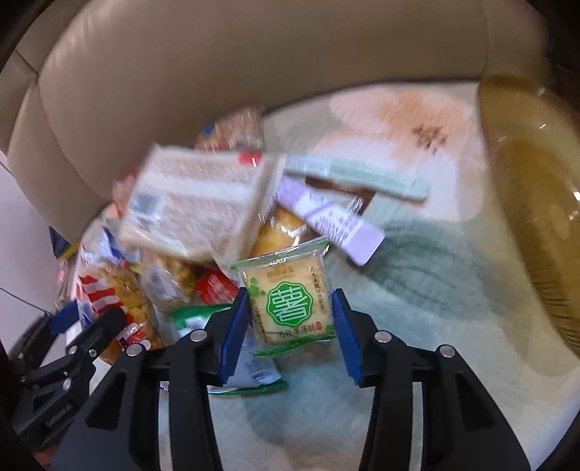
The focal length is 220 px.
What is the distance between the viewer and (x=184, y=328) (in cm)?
13.2

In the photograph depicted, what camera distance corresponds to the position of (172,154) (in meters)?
0.140

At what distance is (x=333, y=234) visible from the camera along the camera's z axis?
0.123 m

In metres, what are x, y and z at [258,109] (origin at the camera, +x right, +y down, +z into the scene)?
(-0.038, -0.151, 0.229)

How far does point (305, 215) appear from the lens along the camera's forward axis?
5.42 inches

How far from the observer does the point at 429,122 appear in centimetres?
15.8

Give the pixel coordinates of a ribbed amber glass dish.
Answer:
(537,203)

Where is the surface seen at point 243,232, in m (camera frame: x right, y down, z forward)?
(-0.029, -0.004, 0.134)

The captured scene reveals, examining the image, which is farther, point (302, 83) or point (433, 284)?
point (302, 83)

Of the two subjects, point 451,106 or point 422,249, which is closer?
point 422,249

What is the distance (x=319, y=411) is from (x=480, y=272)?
13.4 centimetres

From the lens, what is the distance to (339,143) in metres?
0.177

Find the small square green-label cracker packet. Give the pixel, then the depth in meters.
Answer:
(290, 301), 0.110 meters

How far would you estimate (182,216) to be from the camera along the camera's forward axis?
13.2cm

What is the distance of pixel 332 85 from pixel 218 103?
13.2 cm

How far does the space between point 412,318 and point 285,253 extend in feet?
0.277

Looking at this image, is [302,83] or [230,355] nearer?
[230,355]

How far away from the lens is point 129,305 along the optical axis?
0.396ft

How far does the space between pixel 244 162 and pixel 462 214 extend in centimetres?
15.7
